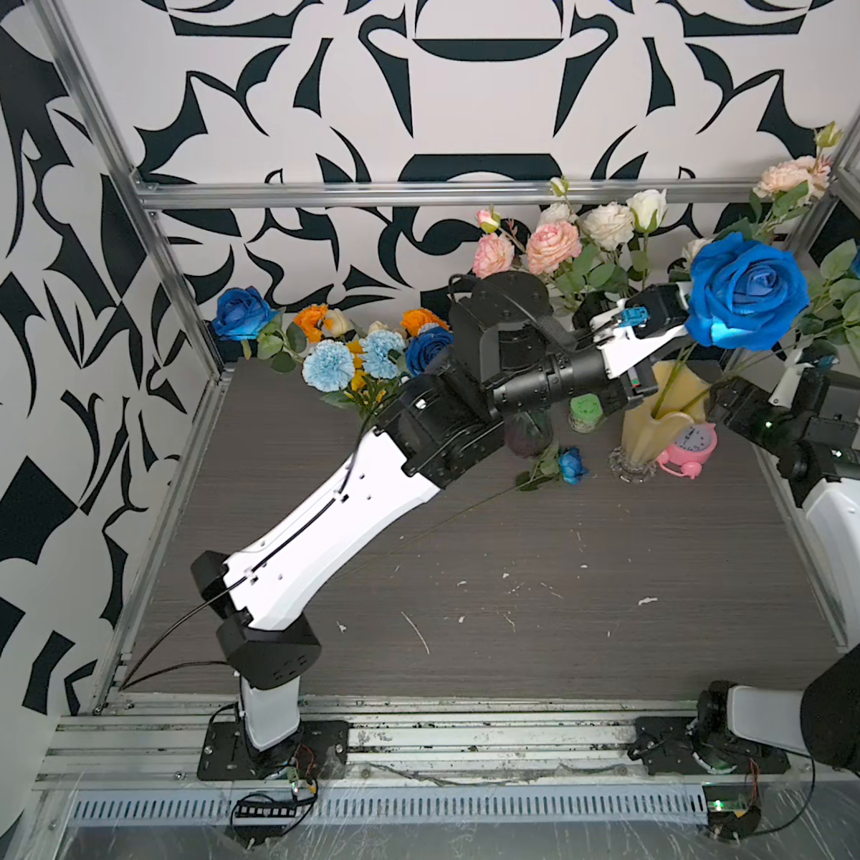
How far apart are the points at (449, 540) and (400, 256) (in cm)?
55.5
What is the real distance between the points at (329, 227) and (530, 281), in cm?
72.4
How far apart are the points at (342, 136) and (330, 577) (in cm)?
74.4
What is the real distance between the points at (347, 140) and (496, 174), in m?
0.259
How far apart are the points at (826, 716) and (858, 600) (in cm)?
10.0
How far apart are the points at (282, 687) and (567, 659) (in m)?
0.491
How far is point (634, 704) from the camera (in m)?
0.807
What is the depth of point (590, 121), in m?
0.880
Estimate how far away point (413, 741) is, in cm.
76.2
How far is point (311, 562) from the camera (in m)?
0.421
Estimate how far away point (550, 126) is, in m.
0.883
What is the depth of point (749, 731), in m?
0.613
